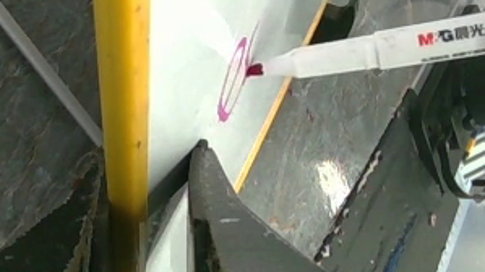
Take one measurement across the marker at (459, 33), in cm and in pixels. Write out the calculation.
Actual size ≈ 1.3 cm
Edge pixels: (456, 18), (464, 58)
Apparent size = √((464 - 456)² + (58 - 18)²) = 41 px
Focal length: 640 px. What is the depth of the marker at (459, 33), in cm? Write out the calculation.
Depth = focal length × actual size / apparent size = 640 × 1.3 / 41 = 20.3 cm
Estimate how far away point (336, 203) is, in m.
0.360
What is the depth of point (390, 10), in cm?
44.9
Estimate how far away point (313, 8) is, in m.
0.286
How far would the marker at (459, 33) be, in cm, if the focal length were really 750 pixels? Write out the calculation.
Depth = focal length × actual size / apparent size = 750 × 1.3 / 41 = 23.8 cm
